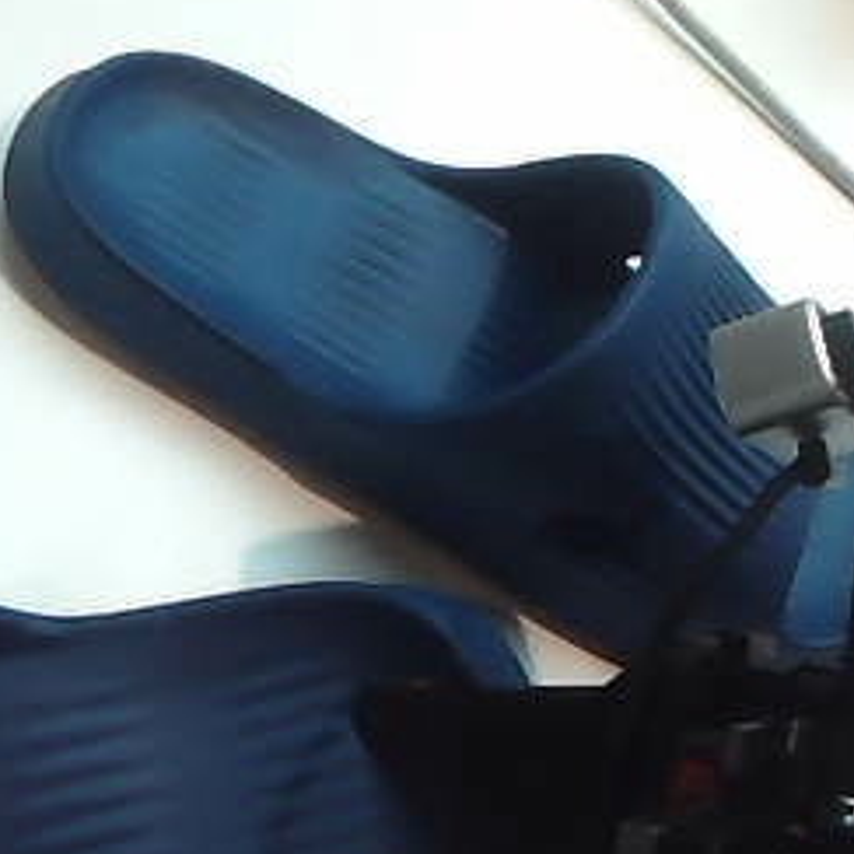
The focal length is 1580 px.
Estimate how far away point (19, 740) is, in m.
0.314
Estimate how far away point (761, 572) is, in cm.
41.3
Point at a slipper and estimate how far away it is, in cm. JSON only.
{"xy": [467, 348], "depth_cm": 43.8}
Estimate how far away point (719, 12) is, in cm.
61.4
